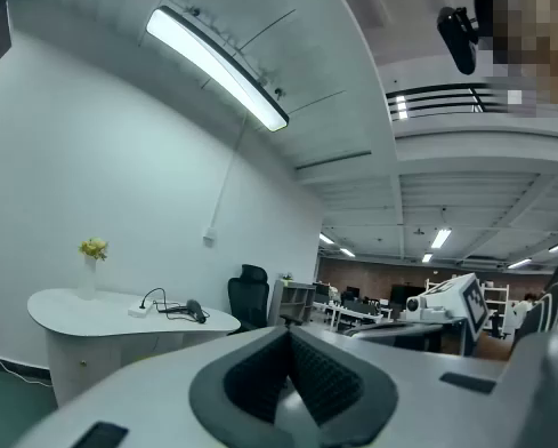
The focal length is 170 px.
(1) Next: pixel column 276, row 256 or pixel column 197, row 230, which is closer to the camera?
Solution: That would be pixel column 197, row 230.
(2) Nearer to camera: pixel column 413, row 133, or pixel column 296, row 270?
Solution: Pixel column 413, row 133, by the look of it.
(3) What's the extra depth of pixel column 290, row 262 beyond pixel column 275, row 311? Use m. A rough figure will do.
Solution: 0.4 metres.
(4) distance from camera to pixel column 289, row 290? Use m. A rough figure will do.
Solution: Roughly 2.1 metres from the viewpoint.
(5) Q: distance between pixel column 276, row 256 and pixel column 289, row 290? Use m. A rough figure will do.
Solution: About 0.5 metres apart.
